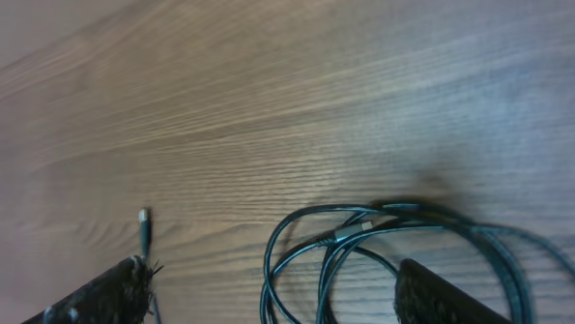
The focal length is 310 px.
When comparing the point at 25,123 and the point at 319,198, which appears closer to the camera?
the point at 319,198

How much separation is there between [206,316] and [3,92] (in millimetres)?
514

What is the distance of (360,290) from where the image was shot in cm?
24.0

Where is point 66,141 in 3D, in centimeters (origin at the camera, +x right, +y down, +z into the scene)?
(-30.3, -2.8, 41.7)

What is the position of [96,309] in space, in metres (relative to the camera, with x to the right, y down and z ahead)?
(-0.042, 0.032, 0.067)

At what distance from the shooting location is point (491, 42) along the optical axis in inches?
8.09

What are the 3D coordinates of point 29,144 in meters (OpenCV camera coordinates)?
(-0.393, -0.026, 0.461)

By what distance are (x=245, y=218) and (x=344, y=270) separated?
9.8 cm

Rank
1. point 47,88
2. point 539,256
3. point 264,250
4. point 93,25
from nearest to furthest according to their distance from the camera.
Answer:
1. point 539,256
2. point 264,250
3. point 93,25
4. point 47,88

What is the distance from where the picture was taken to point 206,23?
0.311 metres

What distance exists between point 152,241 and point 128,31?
0.813 ft

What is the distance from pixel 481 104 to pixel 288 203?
6.23 inches

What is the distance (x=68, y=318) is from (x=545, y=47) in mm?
260

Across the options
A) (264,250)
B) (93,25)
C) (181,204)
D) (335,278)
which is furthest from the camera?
(93,25)

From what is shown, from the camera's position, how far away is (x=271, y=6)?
278 mm

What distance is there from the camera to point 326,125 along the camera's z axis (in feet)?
0.834

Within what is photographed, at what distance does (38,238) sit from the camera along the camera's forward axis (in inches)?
17.51

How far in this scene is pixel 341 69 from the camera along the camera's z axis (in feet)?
0.818

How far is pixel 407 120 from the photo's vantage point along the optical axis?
0.227 meters

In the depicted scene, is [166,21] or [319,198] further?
[166,21]

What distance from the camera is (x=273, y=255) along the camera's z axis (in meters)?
0.273

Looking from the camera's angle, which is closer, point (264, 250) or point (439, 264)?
point (439, 264)

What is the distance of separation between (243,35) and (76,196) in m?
0.310
